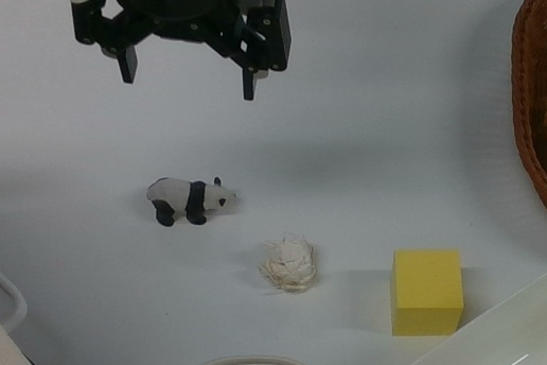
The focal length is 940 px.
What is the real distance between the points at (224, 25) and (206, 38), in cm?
1.6
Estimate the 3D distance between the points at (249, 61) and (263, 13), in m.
0.053
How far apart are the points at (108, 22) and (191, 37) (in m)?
0.068
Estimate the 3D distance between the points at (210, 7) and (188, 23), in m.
0.033
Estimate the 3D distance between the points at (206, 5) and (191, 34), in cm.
4.4
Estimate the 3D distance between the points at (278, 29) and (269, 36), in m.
0.008
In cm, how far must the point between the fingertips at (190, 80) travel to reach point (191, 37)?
6.8
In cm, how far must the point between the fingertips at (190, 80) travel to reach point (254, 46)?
7.1
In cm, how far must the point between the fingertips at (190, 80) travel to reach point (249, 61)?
7.2
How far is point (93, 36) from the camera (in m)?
0.677
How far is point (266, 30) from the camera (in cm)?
64.8
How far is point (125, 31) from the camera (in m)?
0.665
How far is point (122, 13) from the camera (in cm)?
68.3
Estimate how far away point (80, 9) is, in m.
0.652
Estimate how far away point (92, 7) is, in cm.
64.9
